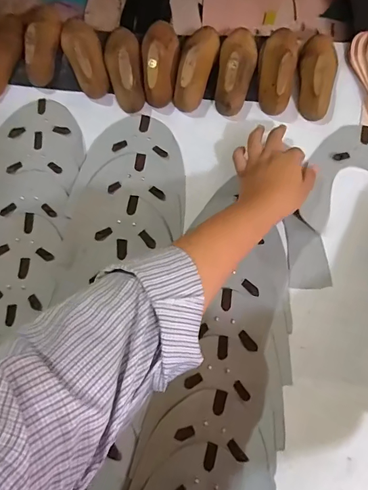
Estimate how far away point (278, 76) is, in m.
0.48
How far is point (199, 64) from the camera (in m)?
0.49
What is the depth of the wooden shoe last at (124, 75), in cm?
52.2
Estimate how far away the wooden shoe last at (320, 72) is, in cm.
50.7
